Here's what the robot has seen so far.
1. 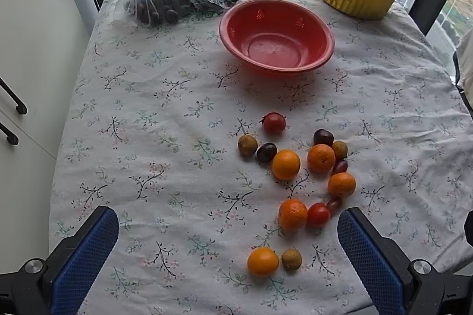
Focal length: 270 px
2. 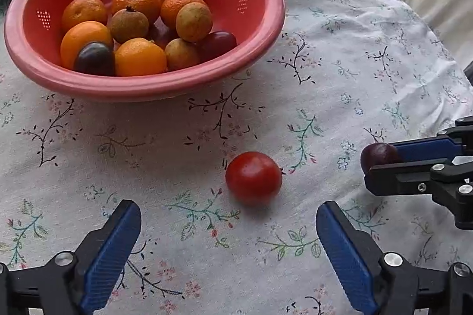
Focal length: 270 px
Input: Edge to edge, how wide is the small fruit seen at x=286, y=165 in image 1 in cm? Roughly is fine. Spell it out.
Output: Four centimetres
